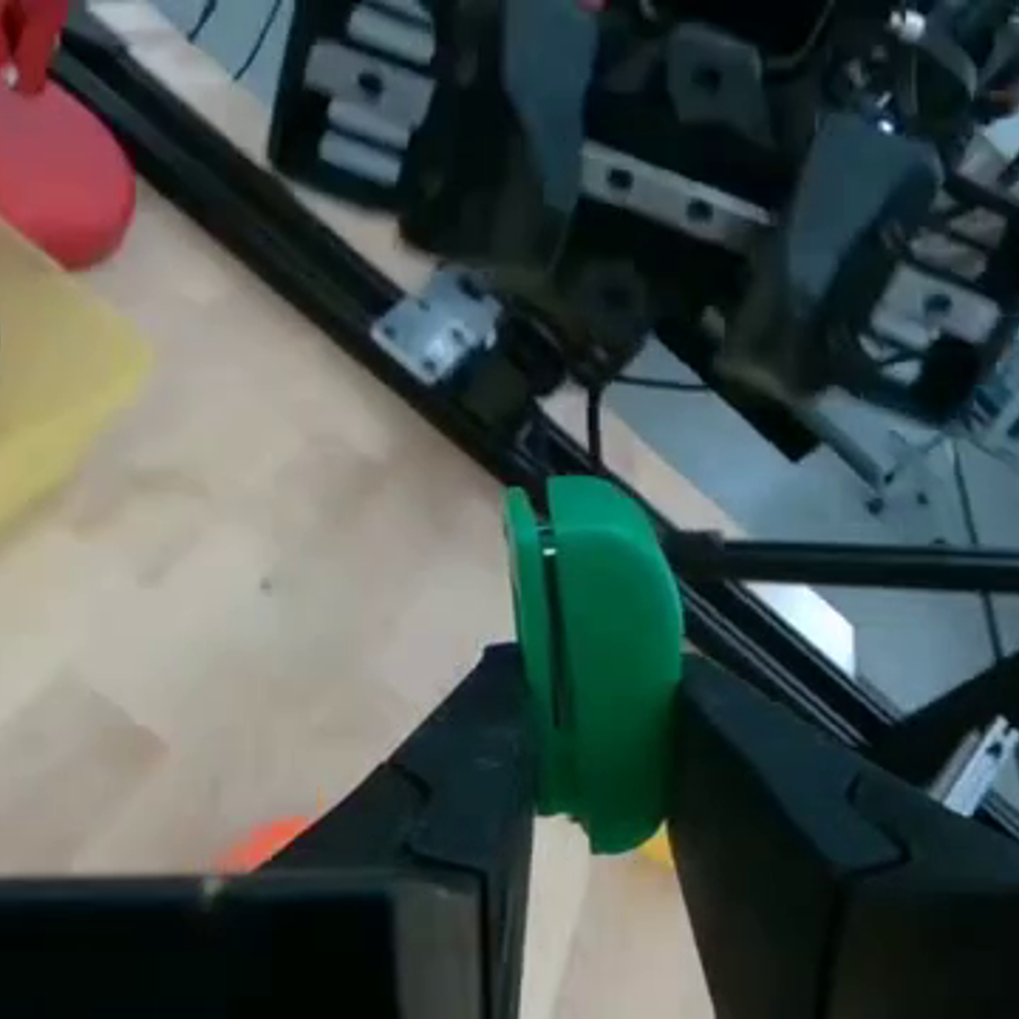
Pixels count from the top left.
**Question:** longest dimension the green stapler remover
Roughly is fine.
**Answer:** 40 mm

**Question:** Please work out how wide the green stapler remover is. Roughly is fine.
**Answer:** 16 mm

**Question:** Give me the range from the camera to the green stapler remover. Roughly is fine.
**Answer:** 92 mm

